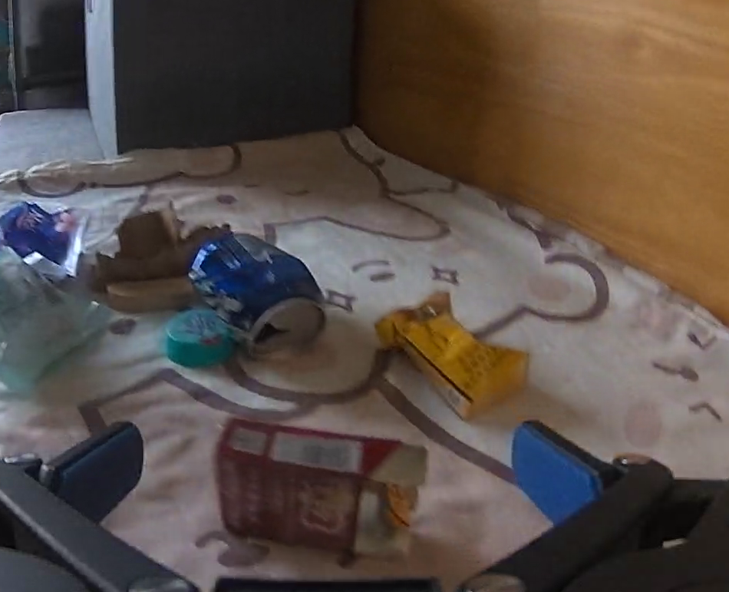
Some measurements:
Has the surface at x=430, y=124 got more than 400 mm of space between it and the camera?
yes
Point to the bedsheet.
x=588, y=366
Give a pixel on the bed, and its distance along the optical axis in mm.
x=473, y=243, 555 mm
